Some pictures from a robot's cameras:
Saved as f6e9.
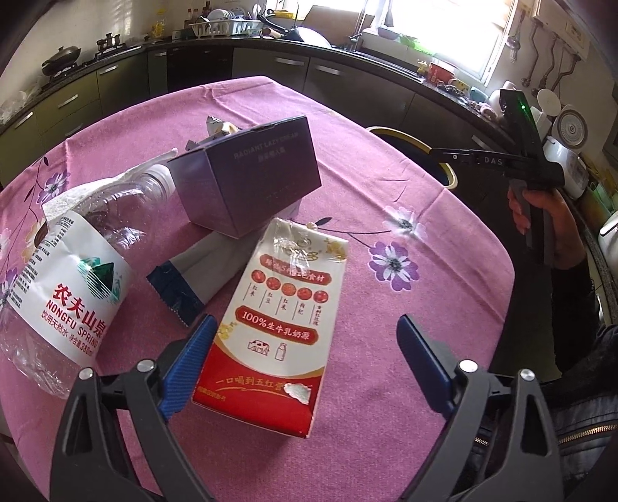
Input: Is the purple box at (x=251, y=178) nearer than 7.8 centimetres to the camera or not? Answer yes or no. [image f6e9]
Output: no
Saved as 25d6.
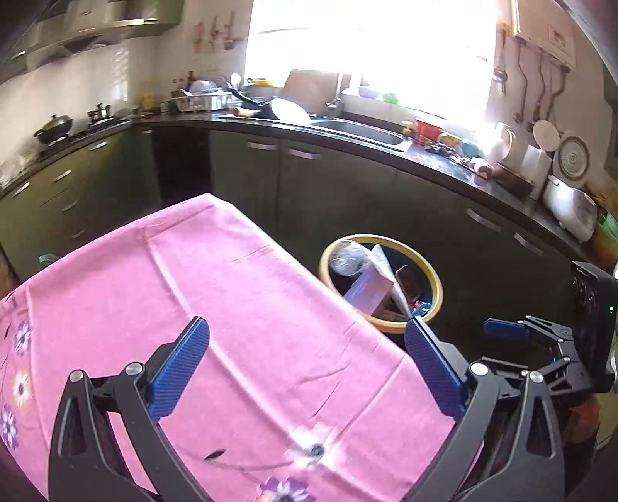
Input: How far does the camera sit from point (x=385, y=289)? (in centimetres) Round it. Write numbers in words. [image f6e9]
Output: seventeen centimetres
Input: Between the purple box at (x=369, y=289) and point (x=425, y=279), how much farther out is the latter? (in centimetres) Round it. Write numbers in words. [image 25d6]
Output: seven centimetres
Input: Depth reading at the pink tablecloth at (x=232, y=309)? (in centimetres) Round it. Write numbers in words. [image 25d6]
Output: twenty-six centimetres
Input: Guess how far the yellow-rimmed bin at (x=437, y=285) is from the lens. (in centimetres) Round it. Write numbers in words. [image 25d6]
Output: thirty-nine centimetres
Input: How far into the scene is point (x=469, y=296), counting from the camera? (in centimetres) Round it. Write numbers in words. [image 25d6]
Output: sixty-nine centimetres
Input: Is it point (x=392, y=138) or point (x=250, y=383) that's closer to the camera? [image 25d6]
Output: point (x=250, y=383)
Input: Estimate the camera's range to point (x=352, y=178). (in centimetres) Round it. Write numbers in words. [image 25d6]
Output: seventy-one centimetres
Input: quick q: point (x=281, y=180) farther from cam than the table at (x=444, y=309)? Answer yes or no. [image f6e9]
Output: no
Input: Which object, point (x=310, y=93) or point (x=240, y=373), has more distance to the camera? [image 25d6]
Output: point (x=310, y=93)
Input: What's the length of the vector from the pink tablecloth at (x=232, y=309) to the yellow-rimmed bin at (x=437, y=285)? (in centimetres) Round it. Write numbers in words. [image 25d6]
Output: thirty-five centimetres
